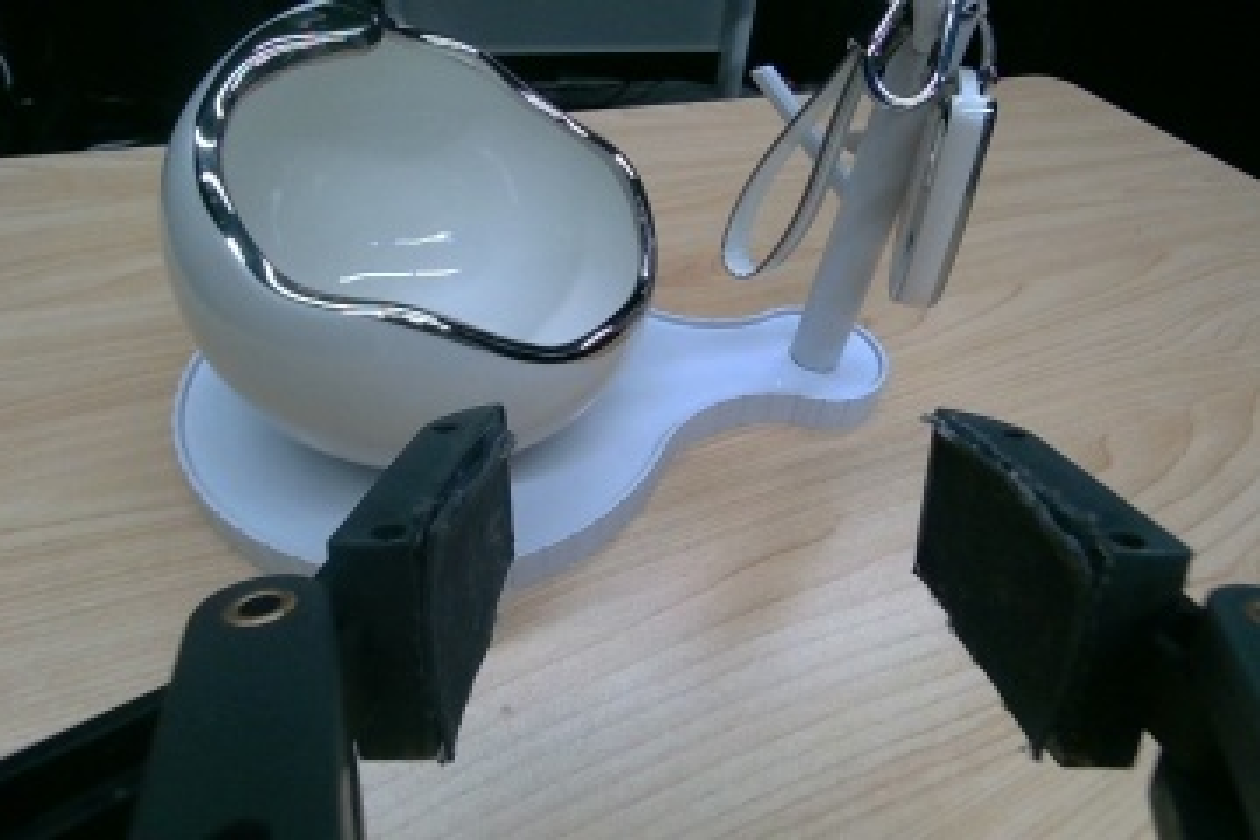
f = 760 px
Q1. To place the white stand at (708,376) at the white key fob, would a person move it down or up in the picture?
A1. up

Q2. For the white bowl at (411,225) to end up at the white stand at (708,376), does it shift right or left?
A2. right

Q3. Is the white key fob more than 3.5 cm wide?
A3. nope

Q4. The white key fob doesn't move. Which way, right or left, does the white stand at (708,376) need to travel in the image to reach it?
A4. right

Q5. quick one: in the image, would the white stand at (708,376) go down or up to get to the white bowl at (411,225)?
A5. up

